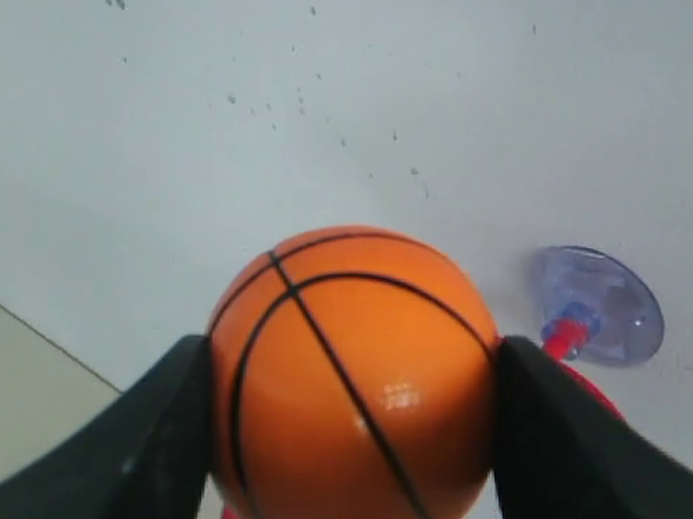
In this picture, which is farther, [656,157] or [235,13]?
[235,13]

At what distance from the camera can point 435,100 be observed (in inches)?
8.05

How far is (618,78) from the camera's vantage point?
163mm

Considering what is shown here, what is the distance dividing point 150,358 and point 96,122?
18.9 centimetres

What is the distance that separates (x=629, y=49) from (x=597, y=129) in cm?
2.3

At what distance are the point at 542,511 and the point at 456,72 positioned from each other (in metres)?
0.13

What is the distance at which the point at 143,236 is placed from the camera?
0.40 m

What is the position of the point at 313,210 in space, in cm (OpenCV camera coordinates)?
(-1.3, -2.0, 27.4)

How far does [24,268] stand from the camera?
59.8 centimetres

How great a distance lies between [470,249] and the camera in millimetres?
226

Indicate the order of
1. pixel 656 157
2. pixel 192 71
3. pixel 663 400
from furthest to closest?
pixel 192 71, pixel 663 400, pixel 656 157

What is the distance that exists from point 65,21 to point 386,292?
29.6cm

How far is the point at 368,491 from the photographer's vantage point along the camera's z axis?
0.335 ft

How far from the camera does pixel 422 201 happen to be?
230mm

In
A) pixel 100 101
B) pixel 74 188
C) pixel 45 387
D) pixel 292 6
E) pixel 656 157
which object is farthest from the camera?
pixel 45 387

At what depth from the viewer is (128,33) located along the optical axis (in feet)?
0.99

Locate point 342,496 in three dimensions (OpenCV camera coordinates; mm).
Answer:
(-1, 34, 102)

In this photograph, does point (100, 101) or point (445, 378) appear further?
point (100, 101)

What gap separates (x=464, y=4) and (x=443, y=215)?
0.233 ft

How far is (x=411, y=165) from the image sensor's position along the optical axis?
22.5 centimetres

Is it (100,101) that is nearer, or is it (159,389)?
(159,389)

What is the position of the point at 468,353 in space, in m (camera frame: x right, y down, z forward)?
(0.019, 0.015, 0.108)

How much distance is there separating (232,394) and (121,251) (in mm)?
349
